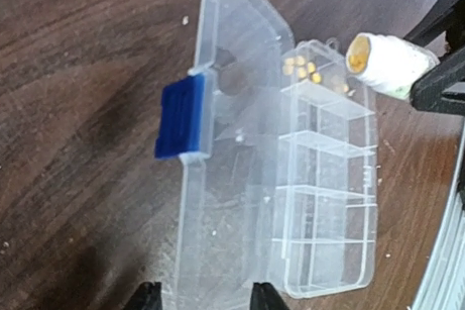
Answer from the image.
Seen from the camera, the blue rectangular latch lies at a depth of 11 cm.
